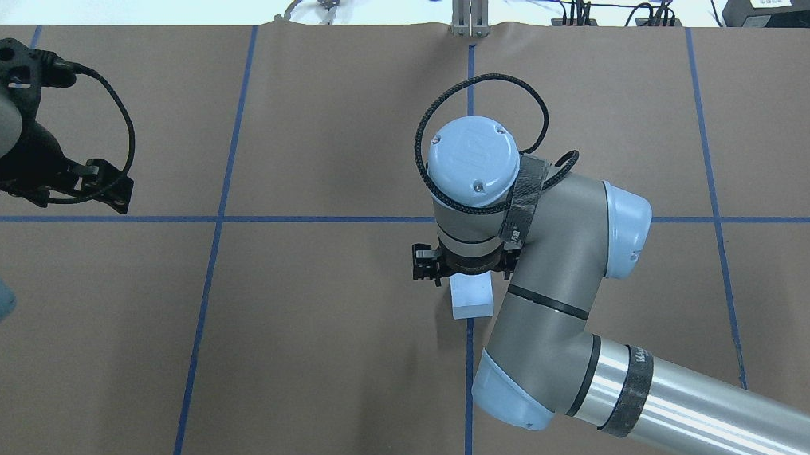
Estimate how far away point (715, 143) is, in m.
0.958
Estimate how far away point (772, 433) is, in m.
0.456
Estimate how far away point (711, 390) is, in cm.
46.5
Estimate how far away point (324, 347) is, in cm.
82.3
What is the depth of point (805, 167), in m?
0.939
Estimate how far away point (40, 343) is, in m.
0.820
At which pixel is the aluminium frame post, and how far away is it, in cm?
(469, 17), 99.2 cm
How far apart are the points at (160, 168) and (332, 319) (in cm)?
40.7
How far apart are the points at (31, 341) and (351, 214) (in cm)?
49.8
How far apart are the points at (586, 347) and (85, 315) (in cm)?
77.0
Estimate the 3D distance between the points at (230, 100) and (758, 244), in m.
0.924
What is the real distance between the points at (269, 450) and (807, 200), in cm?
92.3
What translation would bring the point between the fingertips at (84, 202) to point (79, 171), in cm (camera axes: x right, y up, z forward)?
6.0, 1.7, -9.2
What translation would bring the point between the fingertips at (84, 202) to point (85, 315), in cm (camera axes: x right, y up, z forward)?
-11.6, -14.5, 16.4
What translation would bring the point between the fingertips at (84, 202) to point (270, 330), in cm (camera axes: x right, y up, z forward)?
15.9, -16.6, 16.3
